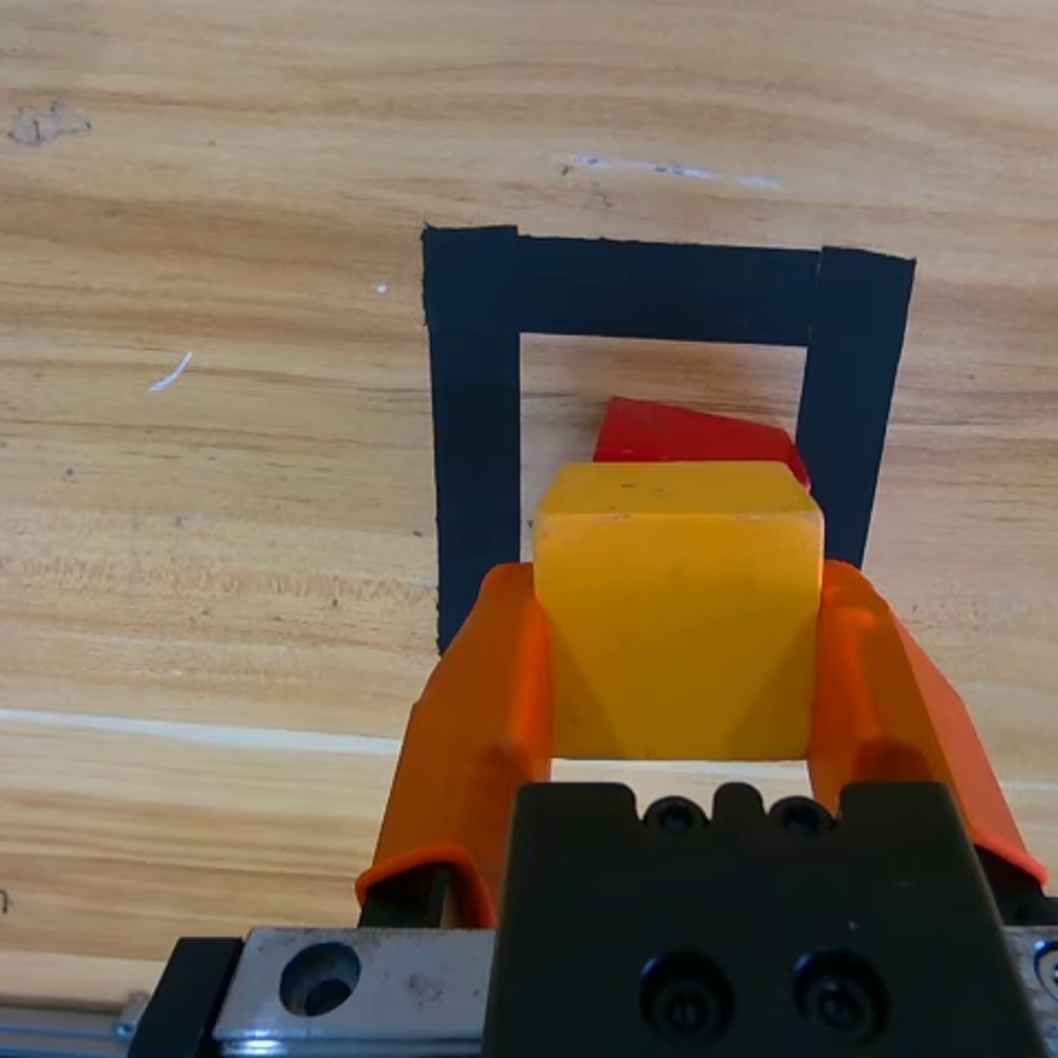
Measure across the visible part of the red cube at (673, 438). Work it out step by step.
Actual size ≈ 4.2 cm
Edges: (599, 428), (798, 455)
Apparent size = √((798 - 599)² + (455 - 428)²) = 201 px
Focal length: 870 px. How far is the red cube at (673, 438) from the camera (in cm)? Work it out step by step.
Depth = focal length · actual size / apparent size = 870 · 4.2 / 201 = 18.2 cm
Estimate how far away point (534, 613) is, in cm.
12.1
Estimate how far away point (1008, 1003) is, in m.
0.062
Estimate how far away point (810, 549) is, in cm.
12.0
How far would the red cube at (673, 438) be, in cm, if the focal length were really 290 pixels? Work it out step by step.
Depth = focal length · actual size / apparent size = 290 · 4.2 / 201 = 6.1 cm
